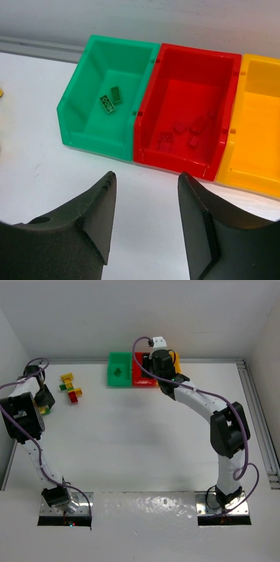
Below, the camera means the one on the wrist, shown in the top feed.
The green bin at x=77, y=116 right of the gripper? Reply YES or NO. NO
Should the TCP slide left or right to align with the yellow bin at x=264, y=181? right
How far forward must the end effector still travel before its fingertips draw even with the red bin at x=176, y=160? 11.2 cm
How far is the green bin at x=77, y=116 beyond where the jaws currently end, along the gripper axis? 19.7 cm
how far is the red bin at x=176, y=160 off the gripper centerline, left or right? right: 4.0 cm
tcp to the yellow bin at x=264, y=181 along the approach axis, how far 7.5 cm
